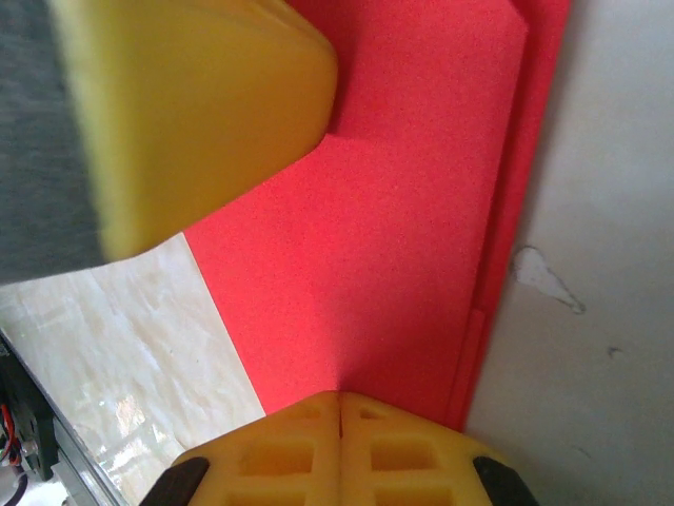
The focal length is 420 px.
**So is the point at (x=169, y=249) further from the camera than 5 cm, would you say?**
yes

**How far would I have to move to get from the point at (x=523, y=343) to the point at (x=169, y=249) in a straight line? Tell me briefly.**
Estimated: 10.6 cm.

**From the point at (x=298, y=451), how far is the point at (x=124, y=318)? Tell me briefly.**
About 12.1 cm.

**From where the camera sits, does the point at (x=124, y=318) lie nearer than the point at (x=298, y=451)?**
no

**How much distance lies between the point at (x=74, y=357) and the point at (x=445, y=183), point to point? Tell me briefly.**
approx 23.0 cm

